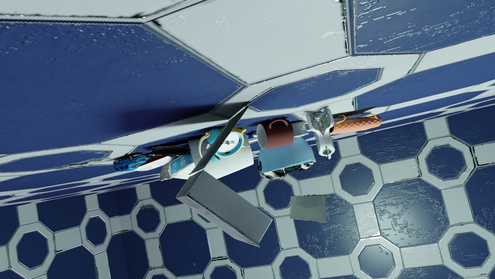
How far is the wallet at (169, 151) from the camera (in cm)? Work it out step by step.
Edges: (149, 153), (190, 152)
True size: about 11.9 cm
Size in pixels = sqrt((190 - 149)^2 + (153 - 152)^2) = 41 px
Focal length: about 350 px
Distance from the camera = focal length * true size / size in pixels = 350 * 11.9 / 41 = 101.6 cm
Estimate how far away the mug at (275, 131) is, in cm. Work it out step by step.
Edges: (256, 133), (294, 133)
True size: about 10.3 cm
Size in pixels = 294 - 256 = 38 px
Distance from the camera = focal length * true size / size in pixels = 350 * 10.3 / 38 = 94.9 cm
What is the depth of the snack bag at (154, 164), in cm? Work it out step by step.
Edges: (134, 170), (174, 156)
True size: about 14.2 cm
Size in pixels = sqrt((174 - 134)^2 + (170 - 156)^2) = 42 px
Distance from the camera = focal length * true size / size in pixels = 350 * 14.2 / 42 = 118.3 cm
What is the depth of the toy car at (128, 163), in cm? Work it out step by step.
Edges: (113, 164), (147, 159)
True size: about 10.6 cm
Size in pixels = sqrt((147 - 113)^2 + (164 - 159)^2) = 34 px
Distance from the camera = focal length * true size / size in pixels = 350 * 10.6 / 34 = 109.1 cm
